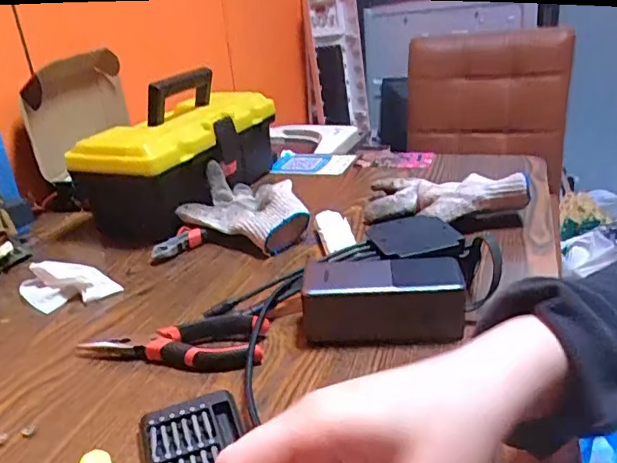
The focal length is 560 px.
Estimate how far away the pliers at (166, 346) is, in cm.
47.5
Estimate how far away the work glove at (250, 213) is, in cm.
65.8
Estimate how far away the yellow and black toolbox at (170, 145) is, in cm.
76.4
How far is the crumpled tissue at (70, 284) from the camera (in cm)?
58.5
